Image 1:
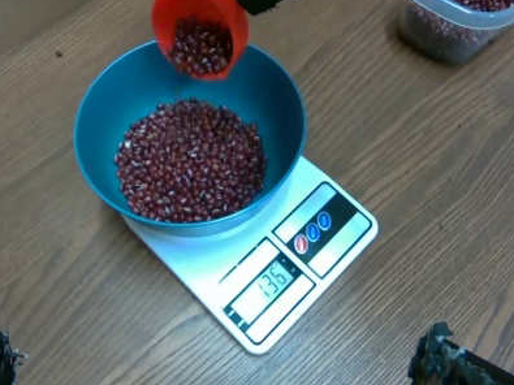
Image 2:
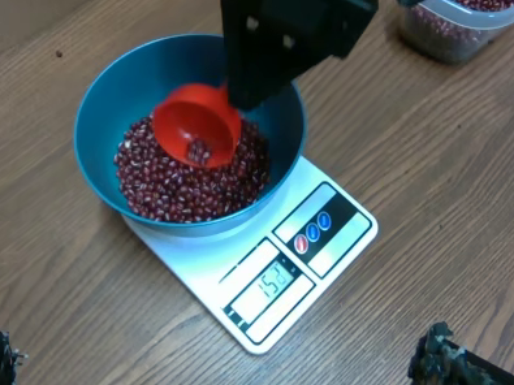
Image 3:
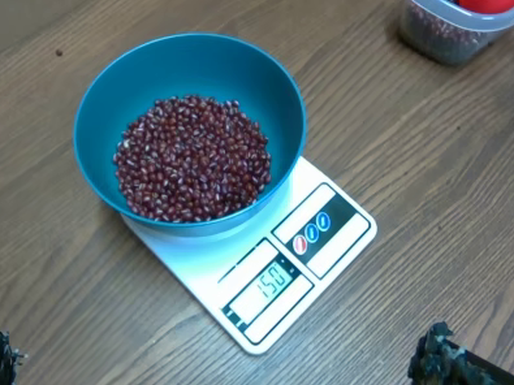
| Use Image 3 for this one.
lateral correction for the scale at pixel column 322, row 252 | right |
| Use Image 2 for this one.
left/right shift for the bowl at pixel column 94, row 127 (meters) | 0.096 left |
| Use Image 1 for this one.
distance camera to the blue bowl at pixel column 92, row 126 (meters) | 0.324 |
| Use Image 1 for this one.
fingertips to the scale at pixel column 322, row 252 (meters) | 0.261 |
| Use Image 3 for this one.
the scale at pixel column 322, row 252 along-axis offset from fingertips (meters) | 0.221 |
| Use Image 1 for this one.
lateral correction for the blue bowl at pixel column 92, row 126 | left |
